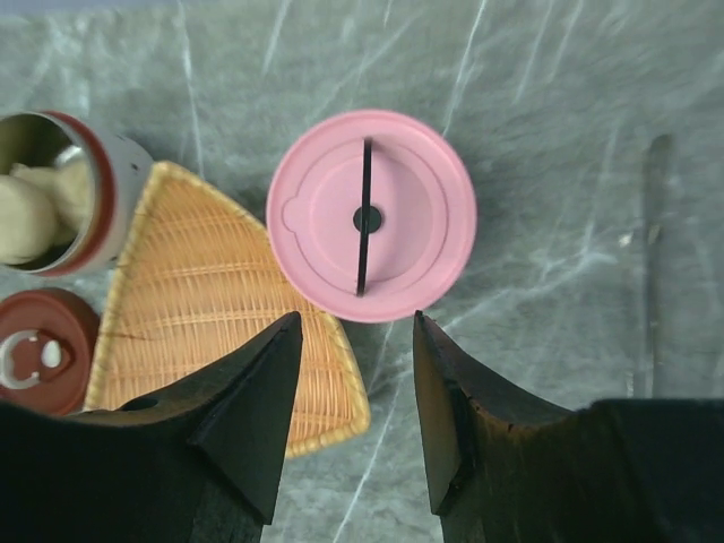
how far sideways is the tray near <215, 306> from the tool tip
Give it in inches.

4.6 inches left.

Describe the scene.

A round pink lid-like object with a dark strip across its middle sits on a grey marbled surface, partly over a tan woven tray. To the left are an open container with pale rounded things inside and a reddish-brown round lid with a white fitting. Two black gripper fingers reach in from the bottom, and a blurry long, thin object lies on the right.

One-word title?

Kitchenware

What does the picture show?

A black gripper is over a grey marbled surface with a round pink object, a woven tray, an open container and a reddish-brown lid.

